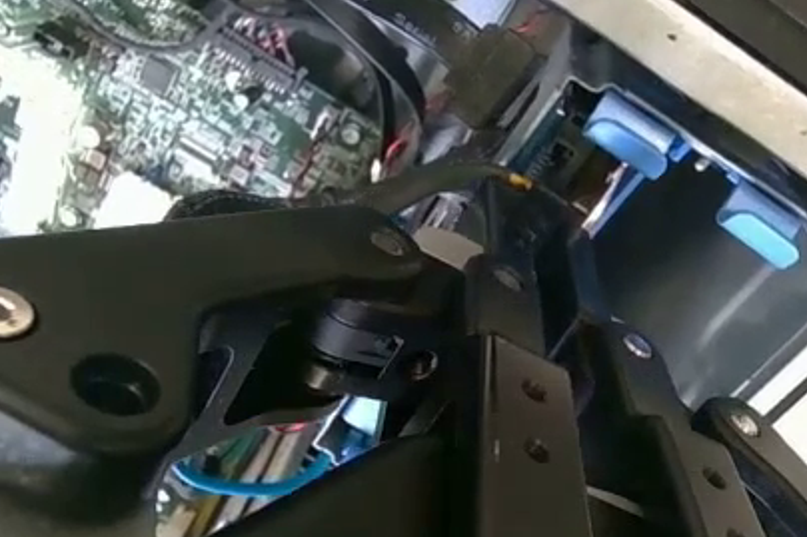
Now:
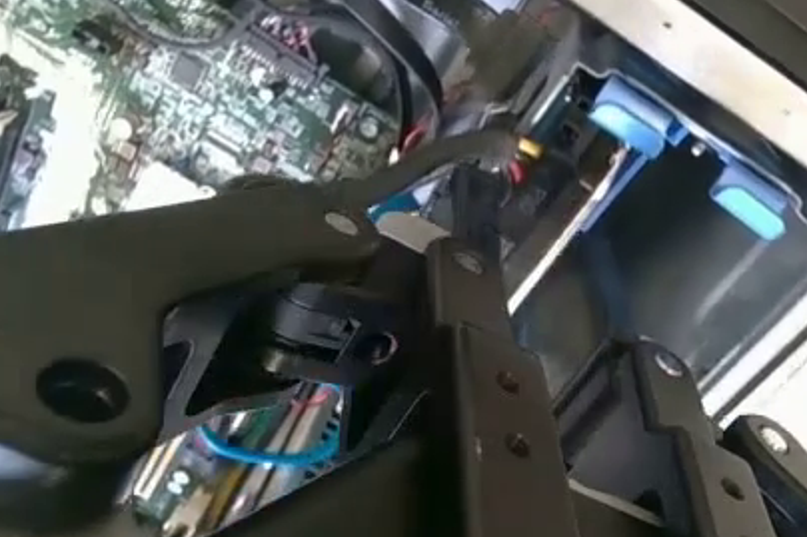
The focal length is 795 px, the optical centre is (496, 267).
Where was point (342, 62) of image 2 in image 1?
[322, 66]
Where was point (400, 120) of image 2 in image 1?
[382, 128]
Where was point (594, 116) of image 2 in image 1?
[589, 133]
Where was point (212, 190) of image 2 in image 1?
[185, 200]
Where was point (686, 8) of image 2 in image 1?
[692, 18]
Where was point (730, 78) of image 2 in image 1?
[740, 95]
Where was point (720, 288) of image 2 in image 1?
[724, 311]
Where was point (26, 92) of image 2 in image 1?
out of view
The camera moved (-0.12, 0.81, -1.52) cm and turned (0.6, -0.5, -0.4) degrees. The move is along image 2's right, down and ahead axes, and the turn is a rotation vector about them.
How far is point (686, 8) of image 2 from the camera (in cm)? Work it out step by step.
In image 1: (692, 18)
Lens distortion: small
Without the rotation = (692, 18) rotated by (-0.6, 0.5, 0.4) degrees = (700, 28)
Shift in y = 28 - 8 = 20 px
Pixels from centre = 28 - 267 = -239 px
Depth = (focal length × move down - pixels from centre × move ahead) / shift = (795 × 0.81 - (-239) × (-1.52)) / 20 = (643.95 - 363.28) / 20 = 280.67 / 20 = 14.0 cm
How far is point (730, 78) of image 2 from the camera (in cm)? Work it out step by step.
In image 1: (740, 95)
Lens distortion: small
Without the rotation = (740, 95) rotated by (-0.6, 0.5, 0.4) degrees = (748, 105)
Shift in y = 105 - 78 = 27 px
Pixels from centre = 105 - 267 = -162 px
Depth = (focal length × move down - pixels from centre × move ahead) / shift = (795 × 0.81 - (-162) × (-1.52)) / 27 = (643.95 - 246.24) / 27 = 397.71 / 27 = 14.7 cm
